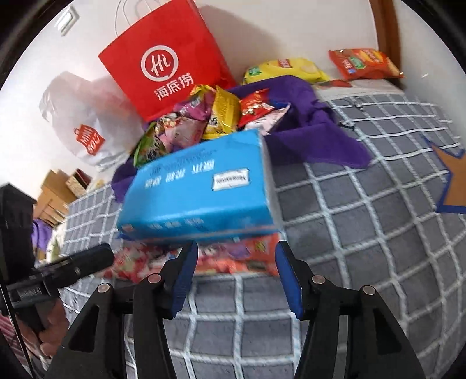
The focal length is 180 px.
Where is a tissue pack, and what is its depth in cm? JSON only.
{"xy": [201, 189], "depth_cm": 13.2}
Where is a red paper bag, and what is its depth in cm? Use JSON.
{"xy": [166, 64], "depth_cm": 26.8}
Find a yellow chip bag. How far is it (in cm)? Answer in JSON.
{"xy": [285, 70], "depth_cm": 29.6}
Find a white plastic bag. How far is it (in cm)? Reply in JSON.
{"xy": [87, 137], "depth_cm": 33.6}
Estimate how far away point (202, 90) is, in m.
0.257
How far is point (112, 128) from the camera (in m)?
0.345
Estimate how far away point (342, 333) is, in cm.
8.2
